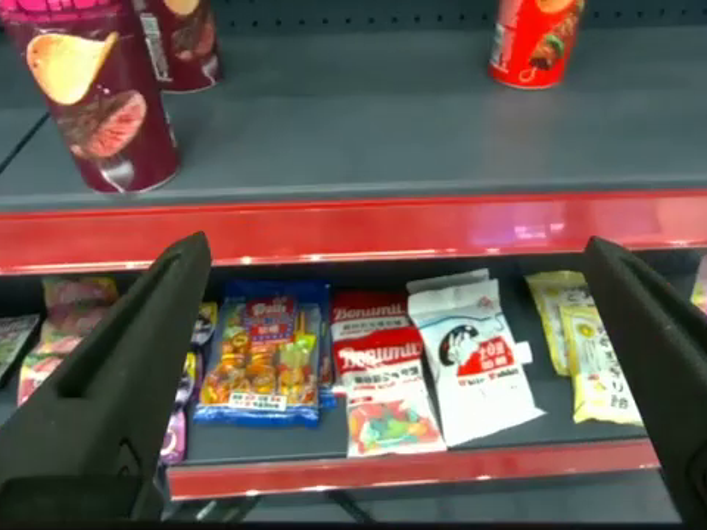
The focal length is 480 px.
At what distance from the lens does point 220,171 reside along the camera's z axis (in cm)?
33.3

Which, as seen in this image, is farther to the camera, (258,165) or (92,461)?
(258,165)

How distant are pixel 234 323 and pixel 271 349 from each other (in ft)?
0.239

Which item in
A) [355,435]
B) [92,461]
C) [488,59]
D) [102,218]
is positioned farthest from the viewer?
[355,435]

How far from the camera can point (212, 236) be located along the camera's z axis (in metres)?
0.316

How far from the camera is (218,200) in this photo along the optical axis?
0.315 m

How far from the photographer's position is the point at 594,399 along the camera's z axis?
0.641 metres

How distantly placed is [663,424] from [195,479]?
24.86 inches

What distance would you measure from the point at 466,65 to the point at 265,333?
0.440 m

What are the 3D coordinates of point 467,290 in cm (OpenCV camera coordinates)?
(17.1, 3.9, 72.4)

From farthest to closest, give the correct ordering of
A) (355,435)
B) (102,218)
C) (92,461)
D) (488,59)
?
(355,435) → (488,59) → (102,218) → (92,461)

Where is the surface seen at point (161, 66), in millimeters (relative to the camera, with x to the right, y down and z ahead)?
(-165, -169, 417)

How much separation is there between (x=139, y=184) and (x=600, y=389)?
0.620 metres

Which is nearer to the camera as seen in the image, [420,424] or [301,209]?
[301,209]

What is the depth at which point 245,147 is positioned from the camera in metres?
0.359

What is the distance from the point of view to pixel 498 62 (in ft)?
1.407

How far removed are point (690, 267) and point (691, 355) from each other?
87.7cm

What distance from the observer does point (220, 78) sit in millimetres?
449

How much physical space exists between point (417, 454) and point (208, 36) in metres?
0.524

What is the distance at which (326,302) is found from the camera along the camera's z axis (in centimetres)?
75.4

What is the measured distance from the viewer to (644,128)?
368mm

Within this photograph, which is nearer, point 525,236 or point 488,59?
point 525,236

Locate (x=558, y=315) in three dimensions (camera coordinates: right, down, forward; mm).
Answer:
(316, 79, 739)
